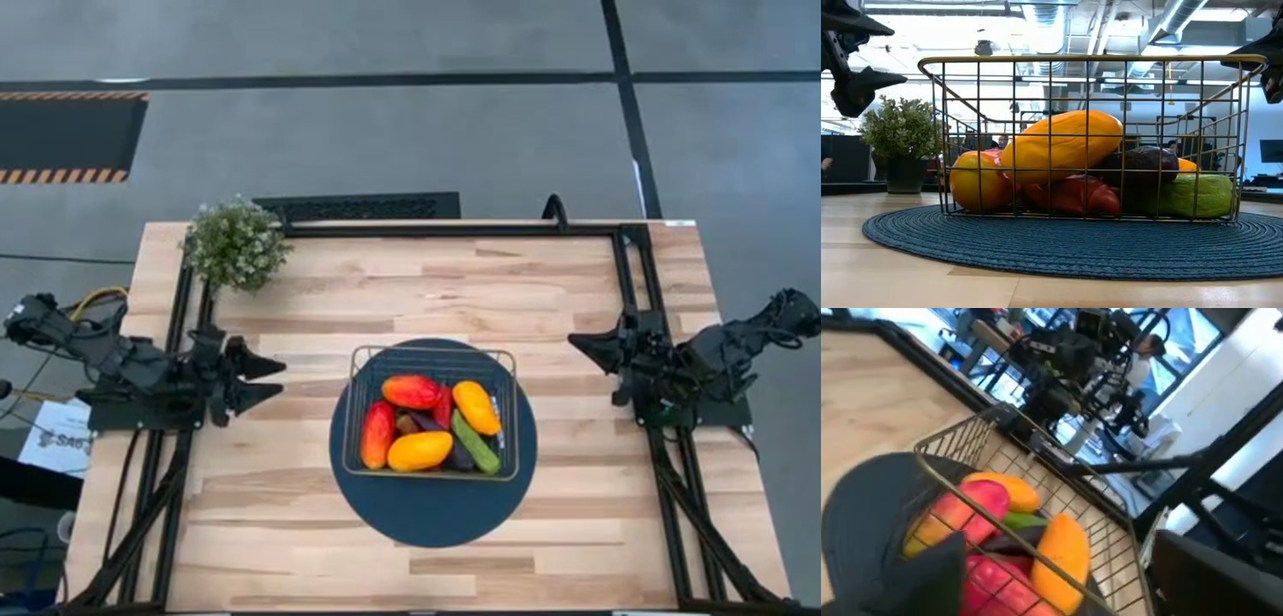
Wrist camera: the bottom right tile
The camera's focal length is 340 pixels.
> What's the forward offset of the basket located at (1004,505) from the fingertips along the tool axis in millimeters? Tell me briefly.
231 mm from the fingertips.
> Left or right: where is the basket located at (1004,505) relative to the jaws? Tell me briefly.
Hmm, left.
